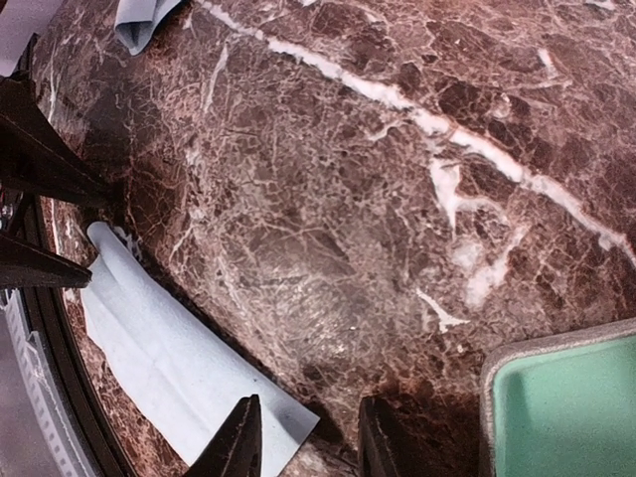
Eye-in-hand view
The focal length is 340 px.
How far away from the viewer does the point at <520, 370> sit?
~7.6cm.

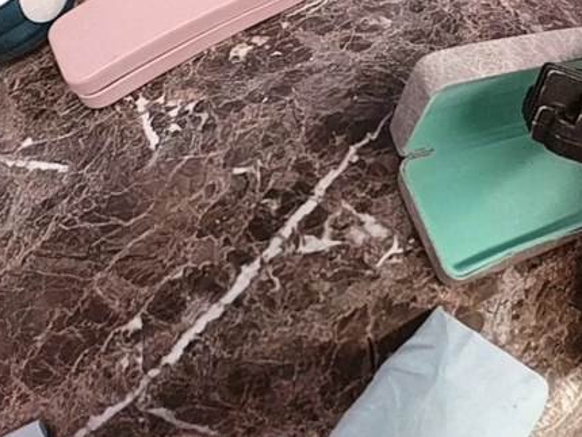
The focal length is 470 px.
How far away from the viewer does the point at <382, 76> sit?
~25.9cm.

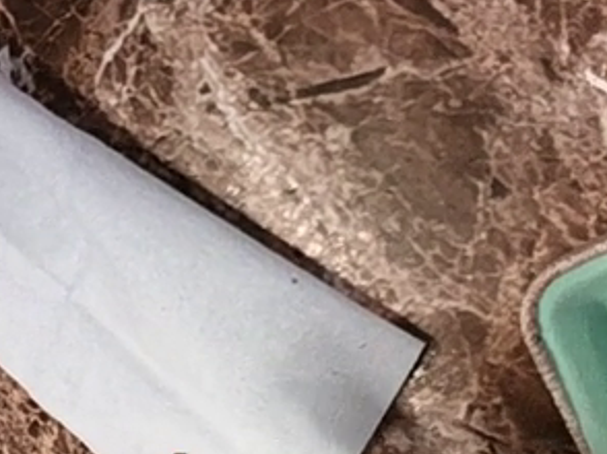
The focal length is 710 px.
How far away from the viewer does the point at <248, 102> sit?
~13.0cm.

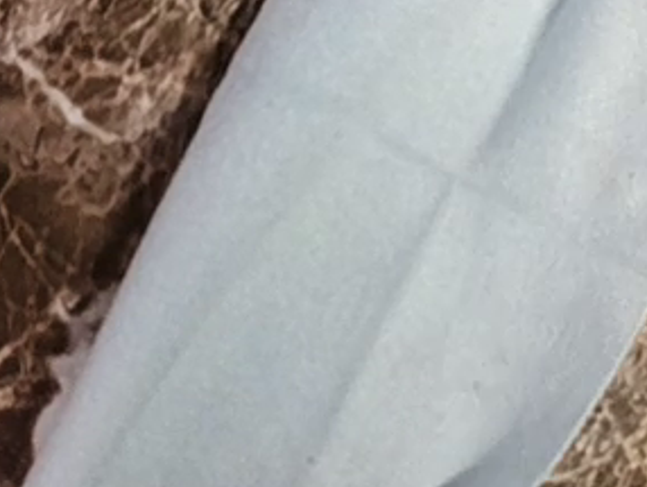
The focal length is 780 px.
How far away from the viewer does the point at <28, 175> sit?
~10.0cm.

